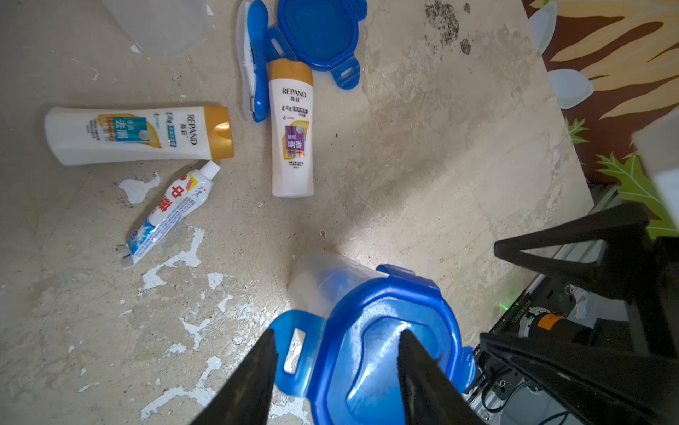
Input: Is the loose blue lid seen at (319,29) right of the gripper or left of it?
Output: left
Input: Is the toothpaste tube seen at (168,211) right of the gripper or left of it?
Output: left
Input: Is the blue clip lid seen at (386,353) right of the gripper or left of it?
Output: right
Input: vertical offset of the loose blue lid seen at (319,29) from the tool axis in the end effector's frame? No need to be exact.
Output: 13 centimetres up
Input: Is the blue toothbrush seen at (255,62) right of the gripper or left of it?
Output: left
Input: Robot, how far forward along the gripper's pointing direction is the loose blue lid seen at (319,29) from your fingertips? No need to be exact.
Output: ~24 centimetres
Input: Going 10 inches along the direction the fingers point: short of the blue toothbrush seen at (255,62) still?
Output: no
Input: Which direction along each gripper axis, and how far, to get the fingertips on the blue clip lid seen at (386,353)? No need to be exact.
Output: 2 centimetres right; 3 centimetres down; 1 centimetre forward
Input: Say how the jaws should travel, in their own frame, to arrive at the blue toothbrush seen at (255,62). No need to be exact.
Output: 8 centimetres left; 10 centimetres up; 19 centimetres forward
